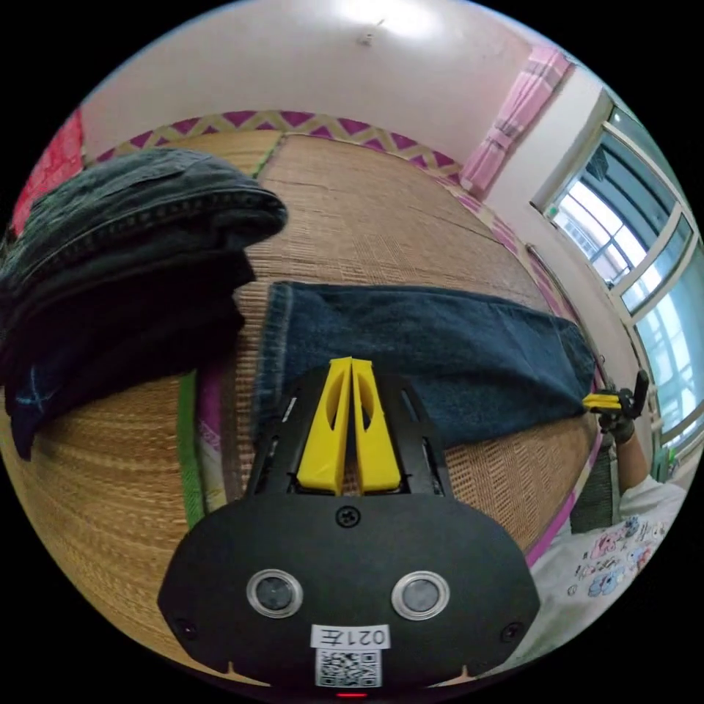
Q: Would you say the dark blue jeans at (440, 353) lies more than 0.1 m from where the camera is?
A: yes
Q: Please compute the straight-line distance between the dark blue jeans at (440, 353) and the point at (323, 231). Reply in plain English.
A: Around 0.292 m, point to point.
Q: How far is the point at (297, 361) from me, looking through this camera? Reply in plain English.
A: Looks like 0.198 m.
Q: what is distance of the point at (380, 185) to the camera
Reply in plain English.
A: Around 0.596 m.
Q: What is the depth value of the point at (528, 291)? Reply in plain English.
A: The camera is 0.576 m from the point at (528, 291).
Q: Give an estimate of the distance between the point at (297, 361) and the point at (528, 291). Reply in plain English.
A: The distance is about 0.820 m.
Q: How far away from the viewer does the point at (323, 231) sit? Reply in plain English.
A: Maybe 0.335 m.
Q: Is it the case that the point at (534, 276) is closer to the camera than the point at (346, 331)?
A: no
